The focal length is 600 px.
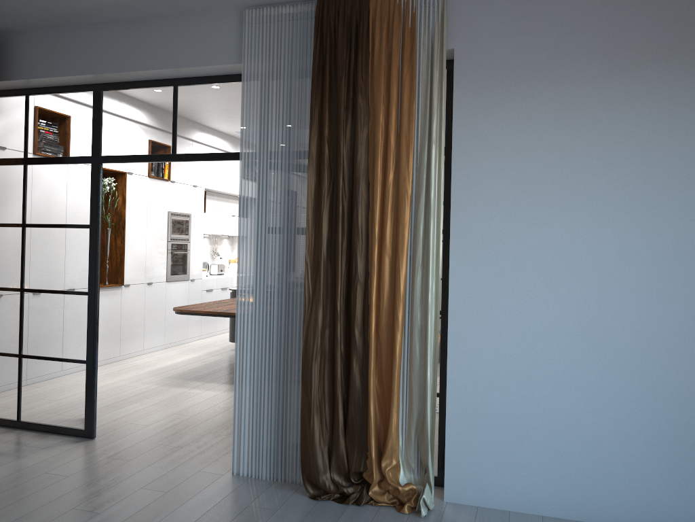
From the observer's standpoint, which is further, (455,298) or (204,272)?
(204,272)

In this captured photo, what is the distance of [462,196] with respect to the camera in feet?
11.7

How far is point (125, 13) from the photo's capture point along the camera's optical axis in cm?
416

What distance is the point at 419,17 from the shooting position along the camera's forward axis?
11.9 feet

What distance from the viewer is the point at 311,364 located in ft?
11.8

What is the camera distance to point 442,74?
356cm

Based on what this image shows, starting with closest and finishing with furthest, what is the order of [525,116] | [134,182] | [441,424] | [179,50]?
[525,116] < [441,424] < [179,50] < [134,182]

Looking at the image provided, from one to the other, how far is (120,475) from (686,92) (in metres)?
4.06

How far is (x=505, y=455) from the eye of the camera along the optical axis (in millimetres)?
3486

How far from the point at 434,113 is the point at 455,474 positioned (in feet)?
7.01

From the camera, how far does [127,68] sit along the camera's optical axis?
427 cm

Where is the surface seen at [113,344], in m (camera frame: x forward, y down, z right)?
(7.51, 1.24, -2.92)

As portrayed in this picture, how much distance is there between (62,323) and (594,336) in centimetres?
382

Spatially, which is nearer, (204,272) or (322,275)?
(322,275)

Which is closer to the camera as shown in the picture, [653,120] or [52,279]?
[653,120]

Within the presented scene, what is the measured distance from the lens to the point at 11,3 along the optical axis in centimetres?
402

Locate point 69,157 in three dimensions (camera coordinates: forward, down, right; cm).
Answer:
(466, -68, -215)

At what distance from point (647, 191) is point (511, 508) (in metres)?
1.95

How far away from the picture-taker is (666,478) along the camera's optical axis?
3.24 metres

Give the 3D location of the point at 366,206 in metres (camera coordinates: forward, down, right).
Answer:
(3.66, -0.24, 0.11)

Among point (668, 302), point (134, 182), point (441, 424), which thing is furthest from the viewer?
point (134, 182)

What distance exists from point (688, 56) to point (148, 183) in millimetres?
6664

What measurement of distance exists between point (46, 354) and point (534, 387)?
12.0ft
